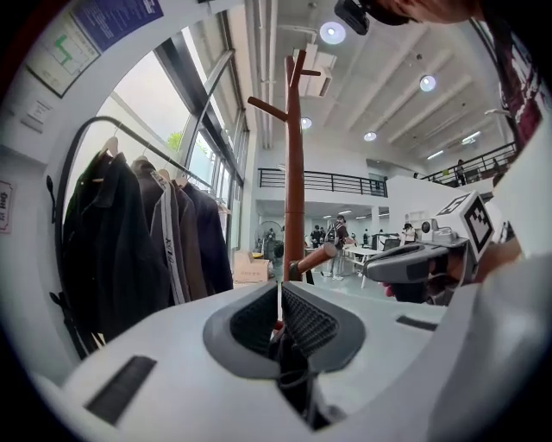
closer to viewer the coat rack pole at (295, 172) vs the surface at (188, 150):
the coat rack pole at (295, 172)
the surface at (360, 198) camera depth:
507 cm
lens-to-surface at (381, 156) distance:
511 cm
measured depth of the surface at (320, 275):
332 cm
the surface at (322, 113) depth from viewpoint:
401 cm
